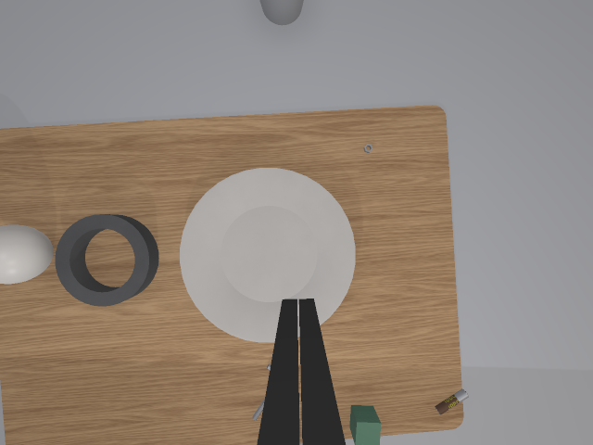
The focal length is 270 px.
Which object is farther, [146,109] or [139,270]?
[146,109]

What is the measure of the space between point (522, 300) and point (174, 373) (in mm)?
471

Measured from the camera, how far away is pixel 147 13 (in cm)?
33.9

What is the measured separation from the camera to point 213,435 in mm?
345

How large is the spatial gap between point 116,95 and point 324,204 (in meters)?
0.300

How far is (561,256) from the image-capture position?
359 millimetres

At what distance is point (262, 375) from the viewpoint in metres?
0.346

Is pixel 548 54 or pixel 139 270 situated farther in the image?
pixel 548 54

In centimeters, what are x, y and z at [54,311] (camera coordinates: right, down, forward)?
(-30.8, 11.4, 33.7)

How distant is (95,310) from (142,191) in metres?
0.163

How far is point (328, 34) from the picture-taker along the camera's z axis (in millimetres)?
346

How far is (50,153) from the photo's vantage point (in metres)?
0.335

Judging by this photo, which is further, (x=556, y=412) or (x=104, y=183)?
(x=556, y=412)

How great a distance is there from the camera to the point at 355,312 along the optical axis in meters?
0.349

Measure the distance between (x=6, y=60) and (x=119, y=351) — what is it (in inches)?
15.55

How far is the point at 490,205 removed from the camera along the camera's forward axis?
1.165 ft

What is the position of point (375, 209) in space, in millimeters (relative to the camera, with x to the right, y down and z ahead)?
(104, -18, 348)

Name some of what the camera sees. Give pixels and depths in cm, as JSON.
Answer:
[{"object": "ball", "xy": [23, 253], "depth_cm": 28.6}, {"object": "battery", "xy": [451, 401], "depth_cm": 34.5}, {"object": "cube", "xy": [364, 425], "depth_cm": 32.1}, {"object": "plate", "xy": [266, 251], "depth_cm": 34.1}]
